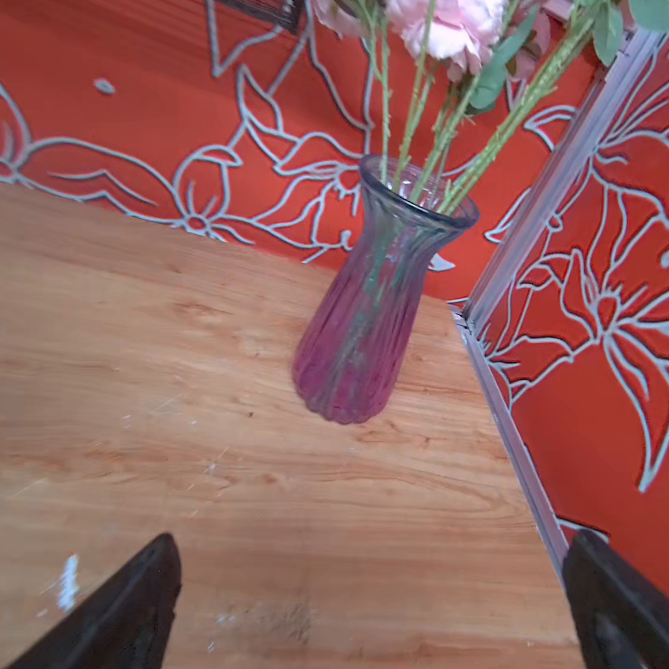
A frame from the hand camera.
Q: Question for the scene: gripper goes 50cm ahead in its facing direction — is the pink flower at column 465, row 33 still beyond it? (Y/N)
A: N.
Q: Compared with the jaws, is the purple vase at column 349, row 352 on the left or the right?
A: Left.
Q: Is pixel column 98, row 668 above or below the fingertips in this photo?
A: Below.
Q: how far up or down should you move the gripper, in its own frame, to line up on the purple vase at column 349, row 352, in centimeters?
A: 9.8cm down.
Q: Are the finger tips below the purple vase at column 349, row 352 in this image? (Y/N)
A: Y.
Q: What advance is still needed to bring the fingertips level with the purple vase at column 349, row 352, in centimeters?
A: 24.8cm.
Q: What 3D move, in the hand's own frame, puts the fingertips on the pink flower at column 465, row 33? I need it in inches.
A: 2.5in right, then 5.0in up, then 9.8in forward.
